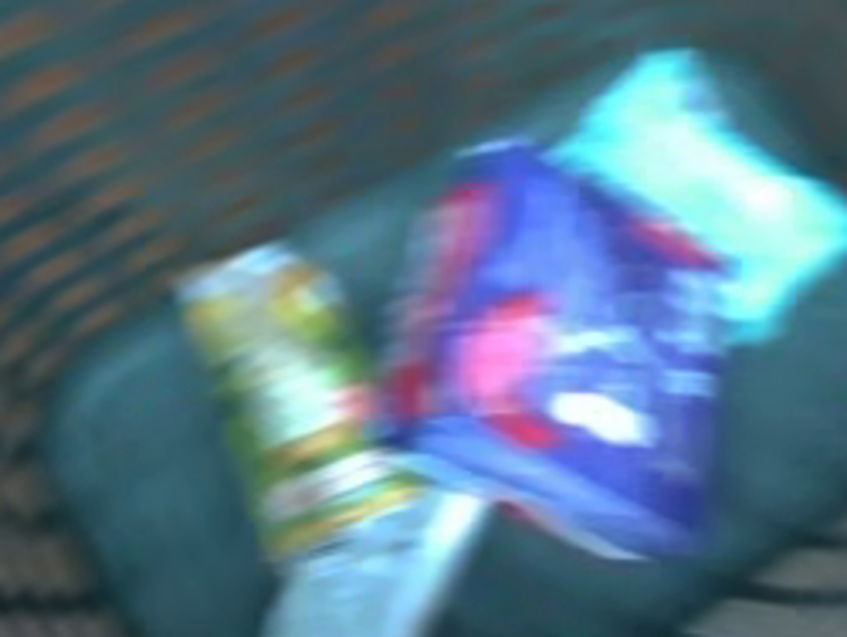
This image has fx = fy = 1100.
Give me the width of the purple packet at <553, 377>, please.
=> 0.127 m, roughly.
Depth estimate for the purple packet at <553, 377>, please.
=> 0.402 m from the camera.
